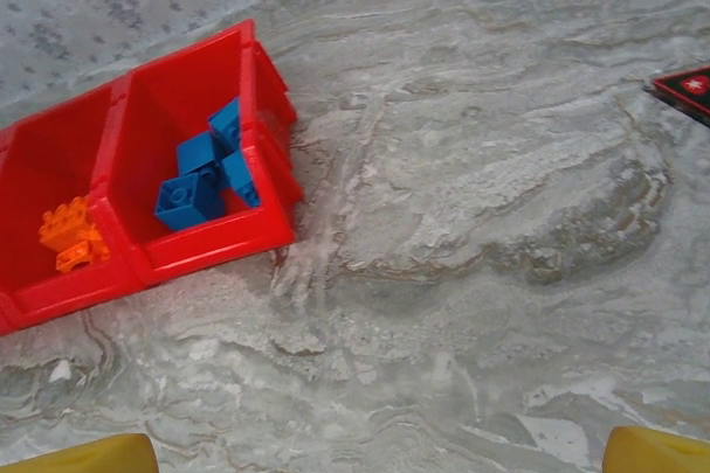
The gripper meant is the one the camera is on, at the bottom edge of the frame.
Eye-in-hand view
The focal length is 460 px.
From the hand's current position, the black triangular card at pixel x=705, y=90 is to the right.
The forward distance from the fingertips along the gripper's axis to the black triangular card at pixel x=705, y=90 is 23.1 centimetres.
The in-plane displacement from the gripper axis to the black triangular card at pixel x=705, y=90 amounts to 20.2 centimetres right and 5.9 centimetres up.
